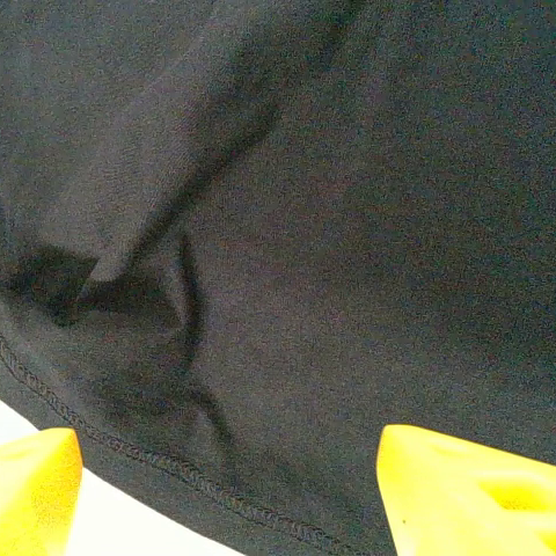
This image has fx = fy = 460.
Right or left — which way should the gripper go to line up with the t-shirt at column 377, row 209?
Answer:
right
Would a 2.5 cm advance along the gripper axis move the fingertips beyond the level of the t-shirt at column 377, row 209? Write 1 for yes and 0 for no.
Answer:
0
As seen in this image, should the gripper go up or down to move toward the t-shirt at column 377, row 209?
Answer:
up
